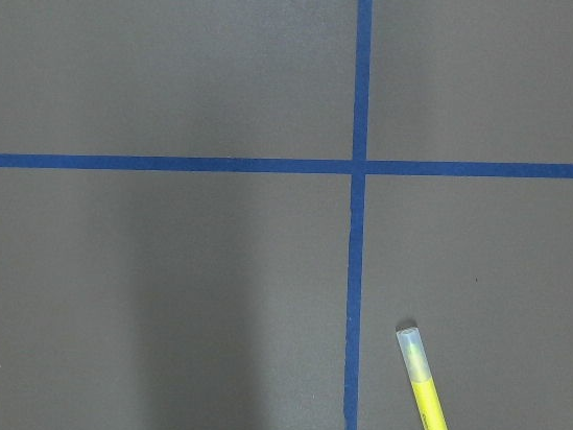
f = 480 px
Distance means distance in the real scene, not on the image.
The straight-line distance between the point at column 77, row 105 and the point at column 4, row 277 is 14.0 cm.
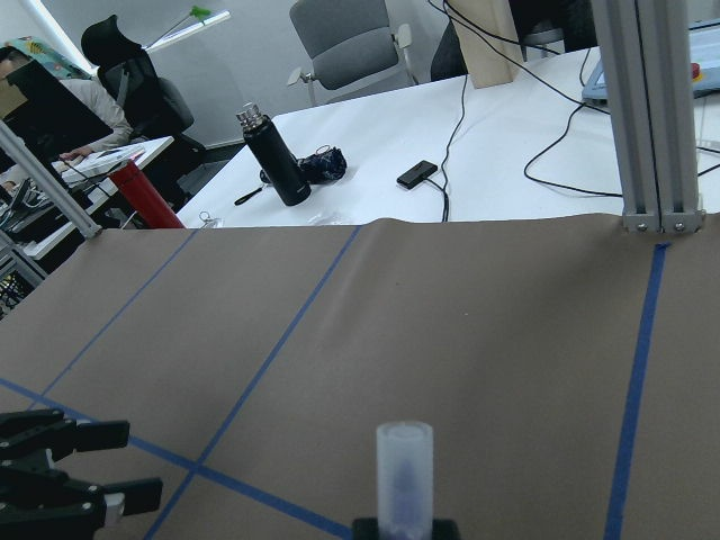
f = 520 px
The straight-line distance between the point at column 88, row 131 and the point at column 275, row 289 is 144.6 cm.
